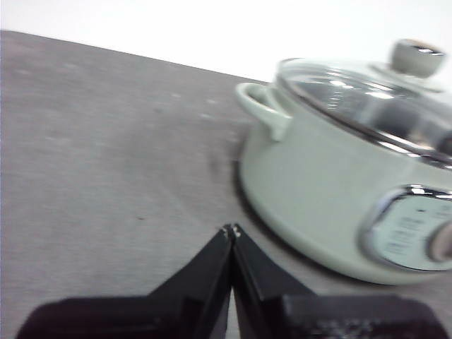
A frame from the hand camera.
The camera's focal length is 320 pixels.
[INFO] sideways alignment to the pot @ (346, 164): right 3 inches
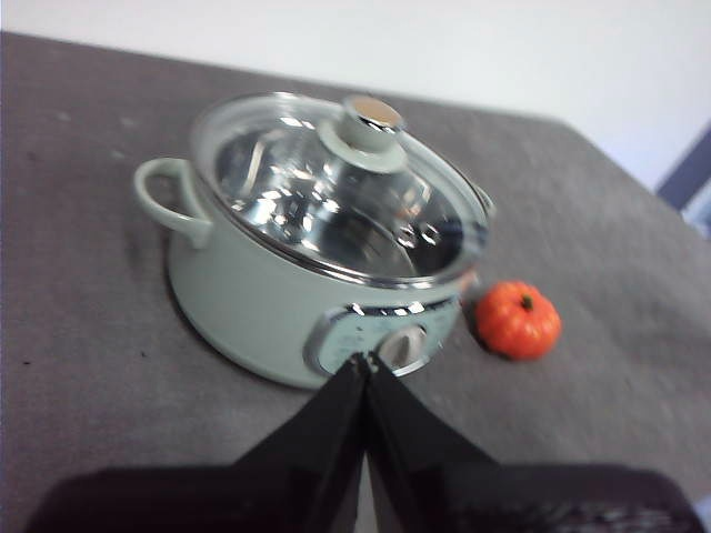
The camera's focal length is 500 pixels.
[INFO] sideways alignment to the knob @ (401, 349): right 1 inch
